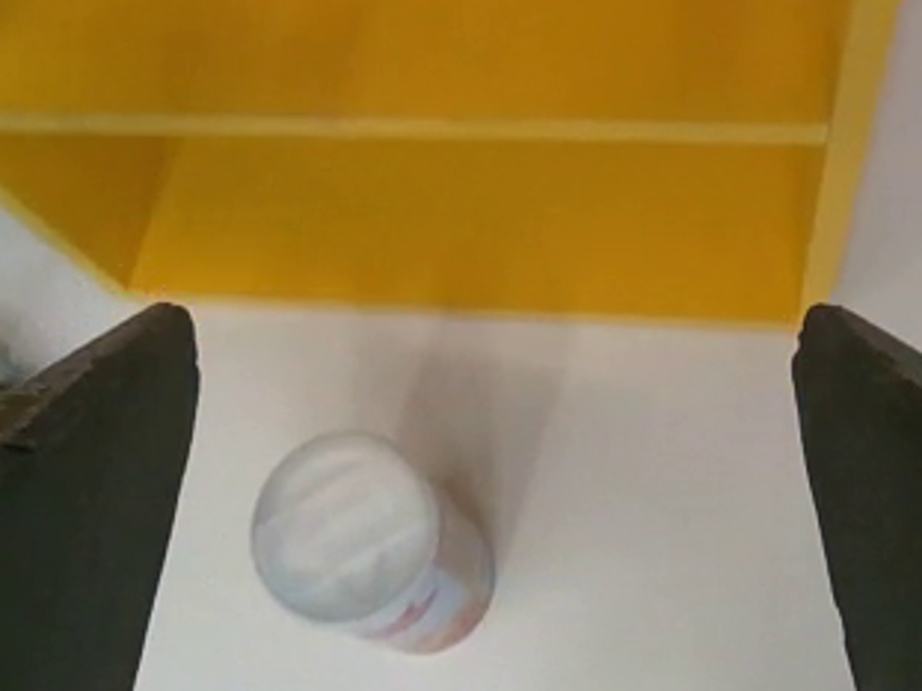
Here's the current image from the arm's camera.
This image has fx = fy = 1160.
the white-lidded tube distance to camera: 39.0 cm
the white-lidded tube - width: 5.9 cm
